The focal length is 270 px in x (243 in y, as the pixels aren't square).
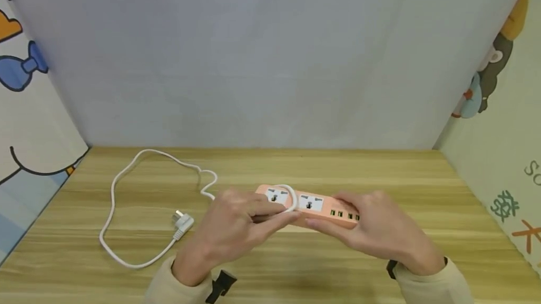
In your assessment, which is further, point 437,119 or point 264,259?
point 437,119

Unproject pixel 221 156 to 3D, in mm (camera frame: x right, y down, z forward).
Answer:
(-137, 13, 730)

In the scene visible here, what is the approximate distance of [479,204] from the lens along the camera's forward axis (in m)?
0.655

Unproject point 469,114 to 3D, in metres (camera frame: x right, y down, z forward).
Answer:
(0.486, -0.102, 0.699)

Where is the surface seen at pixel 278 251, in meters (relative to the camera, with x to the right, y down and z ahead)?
(0.015, 0.217, 0.523)

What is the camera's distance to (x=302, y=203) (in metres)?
0.371

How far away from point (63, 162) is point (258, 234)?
631 millimetres

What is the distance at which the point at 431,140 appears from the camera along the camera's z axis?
0.791 m

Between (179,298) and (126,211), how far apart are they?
0.379 metres

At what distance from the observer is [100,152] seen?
739mm

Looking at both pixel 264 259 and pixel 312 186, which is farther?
pixel 312 186

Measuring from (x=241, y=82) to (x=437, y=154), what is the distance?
592 mm

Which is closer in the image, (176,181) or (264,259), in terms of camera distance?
(264,259)

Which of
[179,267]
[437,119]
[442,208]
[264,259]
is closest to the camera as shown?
[179,267]

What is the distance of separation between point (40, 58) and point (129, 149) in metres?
0.312

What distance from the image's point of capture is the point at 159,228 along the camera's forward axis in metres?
0.552

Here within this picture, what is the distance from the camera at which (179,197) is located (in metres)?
0.626

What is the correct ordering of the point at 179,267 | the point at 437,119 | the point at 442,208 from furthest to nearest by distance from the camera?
the point at 437,119 → the point at 442,208 → the point at 179,267

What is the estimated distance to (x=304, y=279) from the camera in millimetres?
493

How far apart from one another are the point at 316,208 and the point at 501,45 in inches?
23.26

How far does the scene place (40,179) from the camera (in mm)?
586

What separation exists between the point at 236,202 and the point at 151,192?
42.6 cm

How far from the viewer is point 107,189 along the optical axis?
656 millimetres
